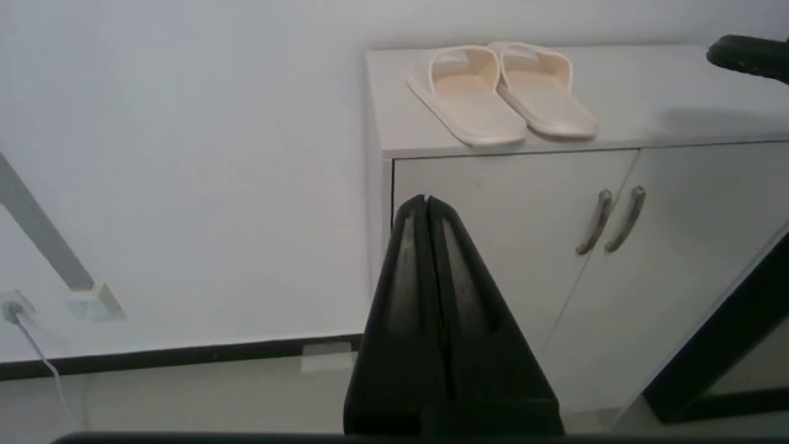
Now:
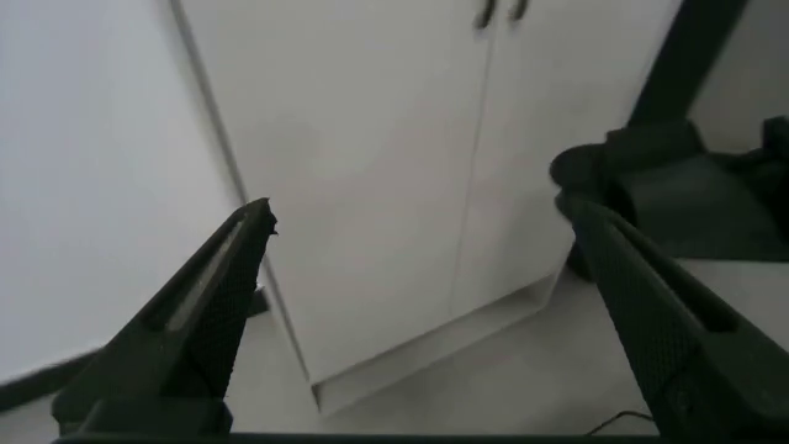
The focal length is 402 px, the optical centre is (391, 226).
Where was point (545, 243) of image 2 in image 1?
[611, 380]
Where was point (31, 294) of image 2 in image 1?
[239, 289]
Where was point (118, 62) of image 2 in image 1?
[344, 176]
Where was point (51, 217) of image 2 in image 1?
[270, 251]
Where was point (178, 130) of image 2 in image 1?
[362, 218]
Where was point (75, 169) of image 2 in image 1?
[295, 228]
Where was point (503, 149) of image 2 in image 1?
[587, 317]
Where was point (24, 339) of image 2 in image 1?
[223, 313]
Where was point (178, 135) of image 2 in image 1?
[361, 220]
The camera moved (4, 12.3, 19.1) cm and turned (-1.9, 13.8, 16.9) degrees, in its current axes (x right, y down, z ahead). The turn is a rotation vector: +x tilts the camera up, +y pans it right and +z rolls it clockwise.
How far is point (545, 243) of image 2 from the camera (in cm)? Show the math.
Same point in image 1: (611, 380)
Lens distortion: small
Corrected for the turn = (611, 380) rotated by (1.9, -13.8, -16.9) degrees = (526, 301)
Shift in y = 301 - 243 = 58 px
Pixels from centre = 301 - 226 = 75 px
Depth = (focal length · move down - pixels from centre · move ahead) / shift = (402 · 12.3 - 75 · 19.1) / 58 = (4944.6 - 1432.5) / 58 = 3512.1 / 58 = 60.6 cm
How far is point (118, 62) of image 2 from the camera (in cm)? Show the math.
Same point in image 1: (344, 176)
Lens distortion: small
Corrected for the turn = (344, 176) rotated by (1.9, -13.8, -16.9) degrees = (226, 191)
Shift in y = 191 - 62 = 129 px
Pixels from centre = 191 - 226 = -35 px
Depth = (focal length · move down - pixels from centre · move ahead) / shift = (402 · 12.3 - (-35) · 19.1) / 129 = (4944.6 - (-668.5)) / 129 = 5613.1 / 129 = 43.5 cm
